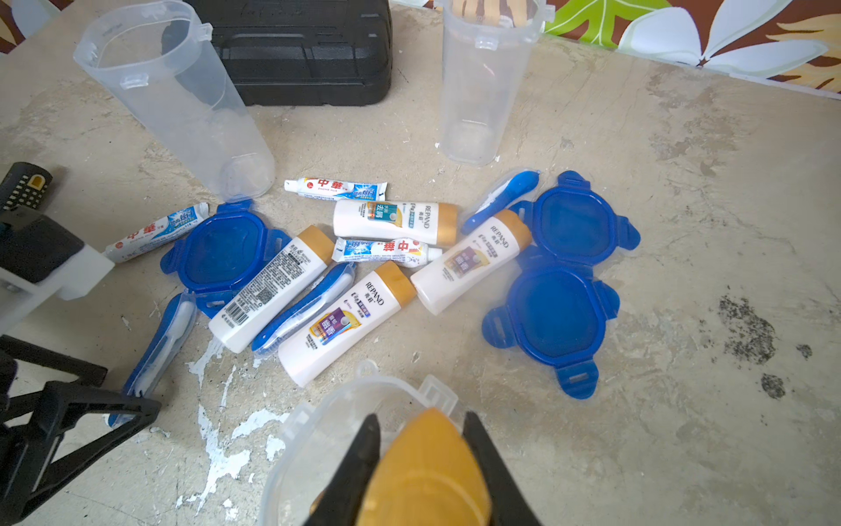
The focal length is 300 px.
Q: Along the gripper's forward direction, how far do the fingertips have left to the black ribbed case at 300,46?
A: 0.313 metres
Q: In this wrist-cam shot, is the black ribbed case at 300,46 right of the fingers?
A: No
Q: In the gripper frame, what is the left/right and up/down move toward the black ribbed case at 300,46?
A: 0.129 metres to the left, then 0.139 metres up
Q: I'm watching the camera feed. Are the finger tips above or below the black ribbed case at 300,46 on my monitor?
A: Below
